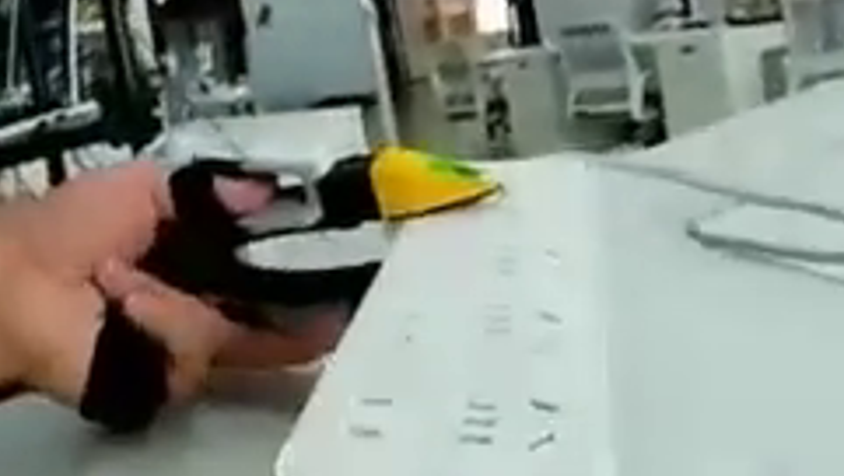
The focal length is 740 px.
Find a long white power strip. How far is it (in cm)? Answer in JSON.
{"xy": [446, 456], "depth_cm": 11.2}
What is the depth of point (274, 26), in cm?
282.5
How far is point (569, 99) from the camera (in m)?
4.08
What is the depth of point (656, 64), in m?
3.65
